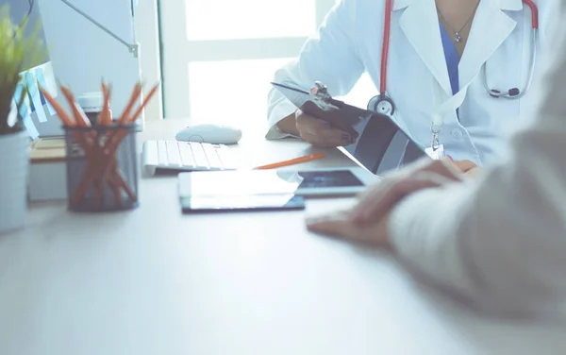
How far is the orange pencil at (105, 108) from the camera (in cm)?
90.9
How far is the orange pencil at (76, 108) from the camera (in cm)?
87.6
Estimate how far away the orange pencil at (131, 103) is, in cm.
88.8
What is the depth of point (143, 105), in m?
0.916
